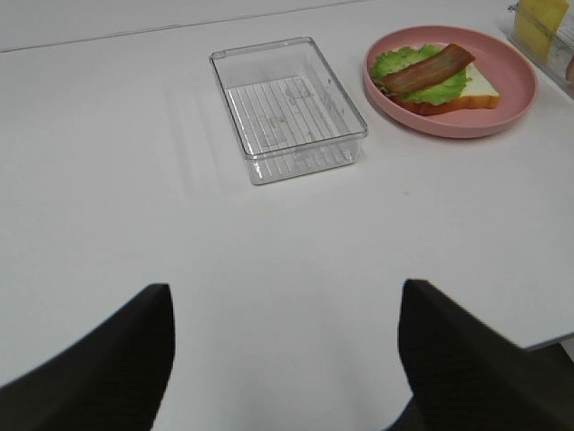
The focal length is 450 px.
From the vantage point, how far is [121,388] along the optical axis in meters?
0.087

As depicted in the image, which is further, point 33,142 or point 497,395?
point 33,142

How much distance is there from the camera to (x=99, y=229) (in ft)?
1.443

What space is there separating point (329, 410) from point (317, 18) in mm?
567

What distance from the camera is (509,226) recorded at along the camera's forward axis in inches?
17.58

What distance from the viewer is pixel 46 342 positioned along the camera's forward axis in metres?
0.371

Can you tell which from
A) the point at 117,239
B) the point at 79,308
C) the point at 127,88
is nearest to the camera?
the point at 79,308

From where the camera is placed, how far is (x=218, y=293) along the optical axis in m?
0.399

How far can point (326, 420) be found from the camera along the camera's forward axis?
337 mm

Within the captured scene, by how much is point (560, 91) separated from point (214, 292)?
51.0 centimetres

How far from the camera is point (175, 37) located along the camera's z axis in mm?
648

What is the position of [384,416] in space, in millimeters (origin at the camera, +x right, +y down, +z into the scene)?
(72, 147, 339)

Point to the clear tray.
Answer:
[351,116]

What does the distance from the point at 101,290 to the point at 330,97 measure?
0.329 meters

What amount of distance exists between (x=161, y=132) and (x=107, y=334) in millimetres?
466

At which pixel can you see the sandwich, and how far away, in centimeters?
[431,78], 53.6 centimeters

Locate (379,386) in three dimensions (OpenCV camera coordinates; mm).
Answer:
(71, 131, 352)

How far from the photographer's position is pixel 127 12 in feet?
2.260

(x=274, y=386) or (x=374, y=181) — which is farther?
(x=374, y=181)
